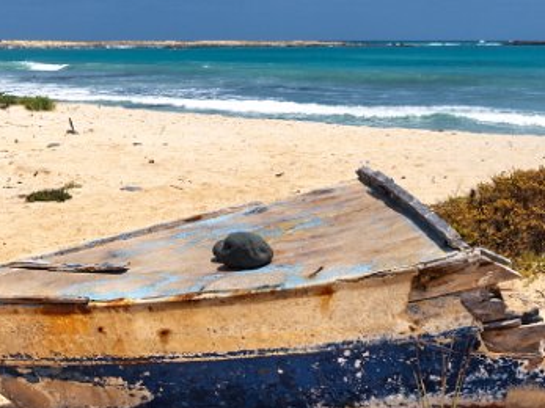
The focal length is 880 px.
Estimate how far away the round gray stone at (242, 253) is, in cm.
505.5
